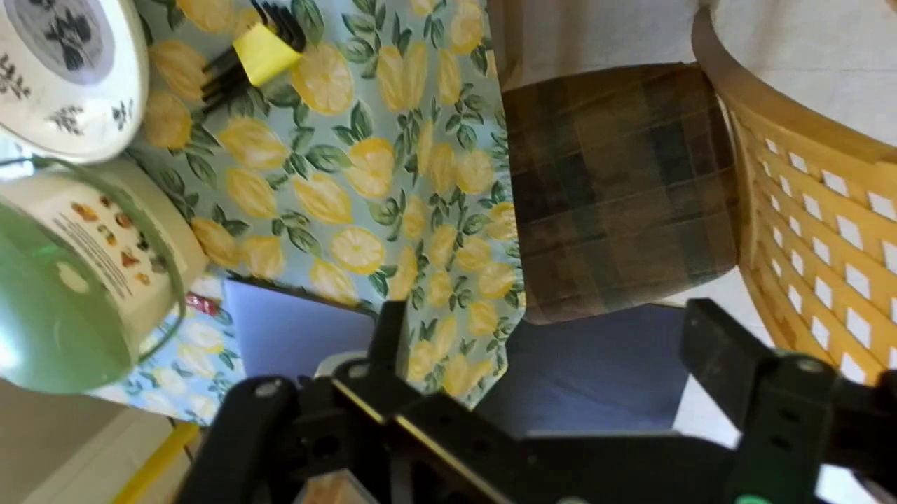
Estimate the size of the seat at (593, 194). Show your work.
True size ≈ 34.9 cm
Edge pixels: (514, 203), (736, 178)
Size in pixels = sqrt((736 - 514)^2 + (203 - 178)^2) = 223 px
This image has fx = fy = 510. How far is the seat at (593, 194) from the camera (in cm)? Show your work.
Distance from the camera = focal length * true size / size in pixels = 510 * 34.9 / 223 = 79.8 cm
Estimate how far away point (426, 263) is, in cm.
80.9
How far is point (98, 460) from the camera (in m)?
2.43
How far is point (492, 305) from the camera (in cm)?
100.5
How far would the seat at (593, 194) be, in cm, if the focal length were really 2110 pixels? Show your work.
Distance from the camera = focal length * true size / size in pixels = 2110 * 34.9 / 223 = 330.2 cm
